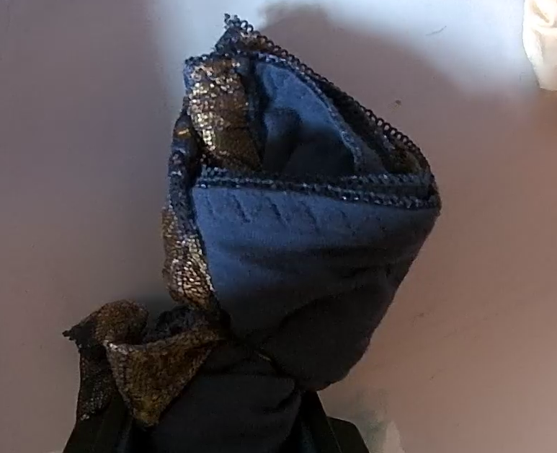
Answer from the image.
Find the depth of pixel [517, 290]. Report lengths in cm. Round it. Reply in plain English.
Estimated at 14 cm.

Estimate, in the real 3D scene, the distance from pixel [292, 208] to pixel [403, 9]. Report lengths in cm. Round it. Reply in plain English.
They're about 9 cm apart.

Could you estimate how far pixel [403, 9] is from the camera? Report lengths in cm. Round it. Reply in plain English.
It's roughly 13 cm from the lens.

